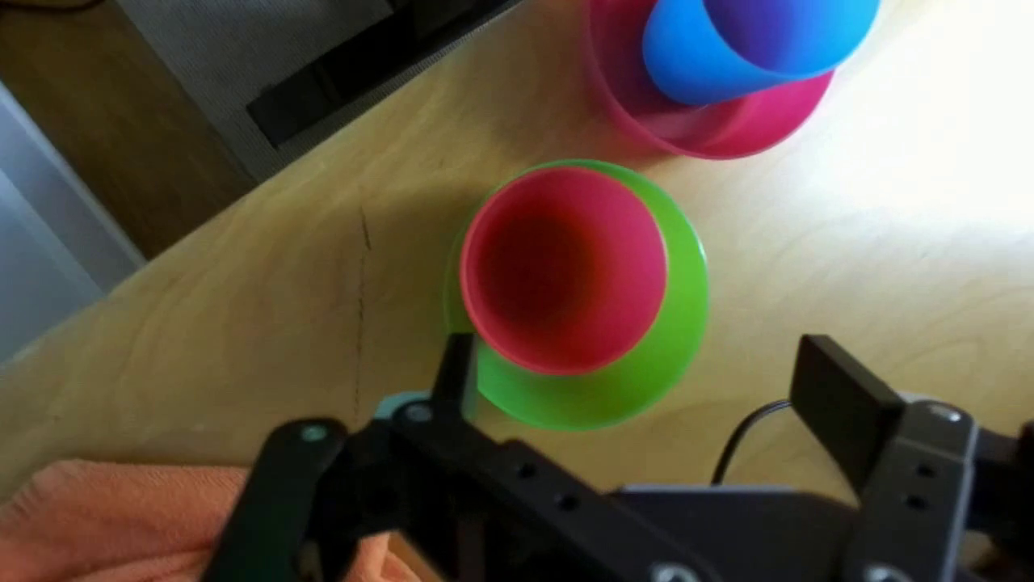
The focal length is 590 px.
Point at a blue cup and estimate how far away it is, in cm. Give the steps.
Location: (687, 61)
Edge pixels: (642, 52), (852, 52)
Size in the image = 852 − 642 = 210 px
True size ≈ 9.4 cm
Depth = focal length × true size / size in the image = 590 × 9.4 / 210 = 26.4 cm
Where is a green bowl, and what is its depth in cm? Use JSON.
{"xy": [597, 397], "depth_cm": 25.3}
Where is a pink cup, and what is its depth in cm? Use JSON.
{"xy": [566, 272], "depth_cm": 28.6}
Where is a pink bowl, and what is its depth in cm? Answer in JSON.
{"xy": [776, 122], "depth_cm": 28.2}
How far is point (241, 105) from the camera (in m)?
1.00
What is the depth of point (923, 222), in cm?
33.3
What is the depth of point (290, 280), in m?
0.28
